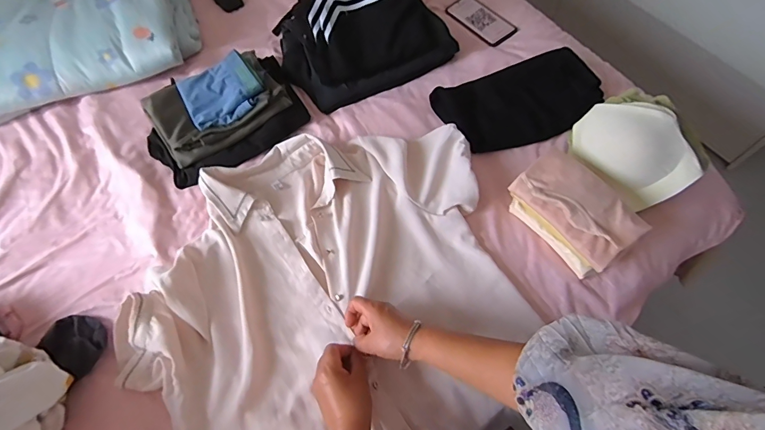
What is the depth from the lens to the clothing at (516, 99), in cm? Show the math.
Edge pixels: (443, 122), (595, 74)
Actual size across the view ≈ 30.6 cm
Size in pixels = √((595 - 443)² + (122 - 74)²) = 159 px
Focal length ≈ 400 px
Distance = focal length × actual size / size in pixels = 400 × 30.6 / 159 = 77.0 cm
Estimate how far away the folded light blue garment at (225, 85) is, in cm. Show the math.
Edge pixels: (187, 111), (262, 68)
Actual size across the view ≈ 16.2 cm
Size in pixels = √((262 - 187)² + (111 - 68)²) = 86 px
Distance = focal length × actual size / size in pixels = 400 × 16.2 / 86 = 75.3 cm
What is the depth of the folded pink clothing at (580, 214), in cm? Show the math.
Edge pixels: (528, 167), (618, 254)
Actual size across the view ≈ 20.4 cm
Size in pixels = √((618 - 528)² + (254 - 167)²) = 125 px
Distance = focal length × actual size / size in pixels = 400 × 20.4 / 125 = 65.3 cm
